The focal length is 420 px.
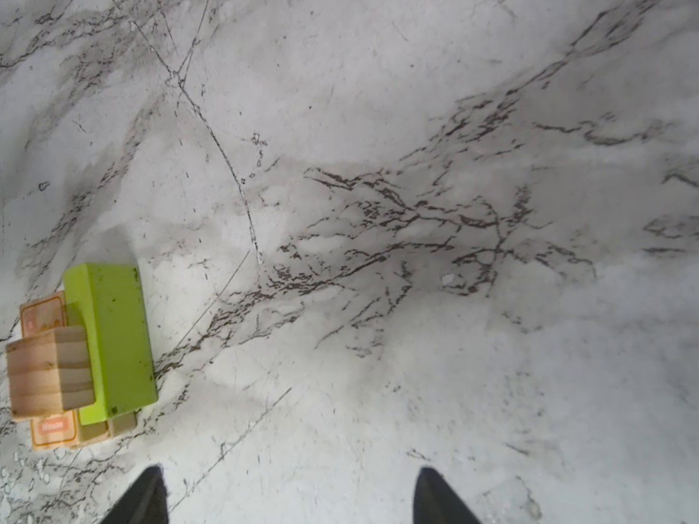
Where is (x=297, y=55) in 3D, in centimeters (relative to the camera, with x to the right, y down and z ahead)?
(-2.2, -8.0, 16.7)

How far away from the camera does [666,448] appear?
0.424ft

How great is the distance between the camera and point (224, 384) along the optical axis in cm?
16.8

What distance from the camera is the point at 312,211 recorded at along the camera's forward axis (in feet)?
0.53

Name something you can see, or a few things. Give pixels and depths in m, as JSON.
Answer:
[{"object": "lime-green rectangular wooden bar", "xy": [113, 340], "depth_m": 0.161}, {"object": "tan wooden cube", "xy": [52, 371], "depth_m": 0.139}]

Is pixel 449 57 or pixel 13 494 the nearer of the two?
pixel 449 57

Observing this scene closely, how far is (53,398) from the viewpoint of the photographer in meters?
0.14

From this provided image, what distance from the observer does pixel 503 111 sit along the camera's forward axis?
0.14 m

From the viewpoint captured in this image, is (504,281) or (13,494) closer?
(504,281)

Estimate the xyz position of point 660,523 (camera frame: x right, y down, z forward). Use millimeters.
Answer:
(84, 67, 129)

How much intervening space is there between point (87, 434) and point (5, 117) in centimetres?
18.7

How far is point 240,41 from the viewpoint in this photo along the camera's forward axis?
0.576 feet

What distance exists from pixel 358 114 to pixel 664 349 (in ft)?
0.38

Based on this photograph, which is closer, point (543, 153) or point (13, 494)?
point (543, 153)

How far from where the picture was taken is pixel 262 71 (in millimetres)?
172

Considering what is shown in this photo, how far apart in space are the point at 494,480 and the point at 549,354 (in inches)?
1.62

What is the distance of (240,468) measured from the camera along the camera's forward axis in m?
0.16

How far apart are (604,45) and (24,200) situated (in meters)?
0.27
